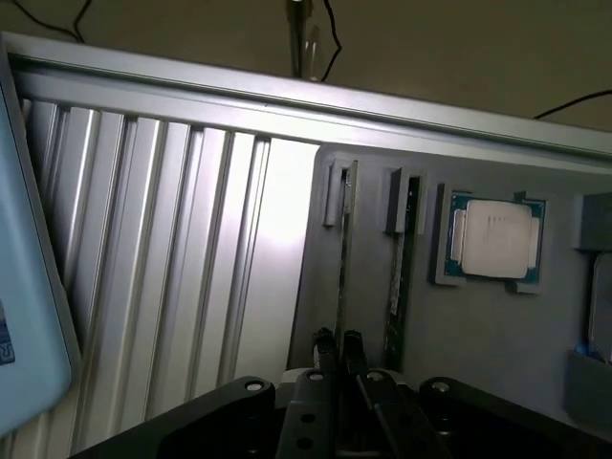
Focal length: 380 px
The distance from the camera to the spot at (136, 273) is 222 millimetres.
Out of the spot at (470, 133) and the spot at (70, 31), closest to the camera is the spot at (470, 133).
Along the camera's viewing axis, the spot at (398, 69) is 1079 millimetres out.
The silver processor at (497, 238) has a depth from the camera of 207 millimetres.
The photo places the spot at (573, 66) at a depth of 1102 millimetres.
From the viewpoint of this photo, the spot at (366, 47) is 1074 millimetres away.
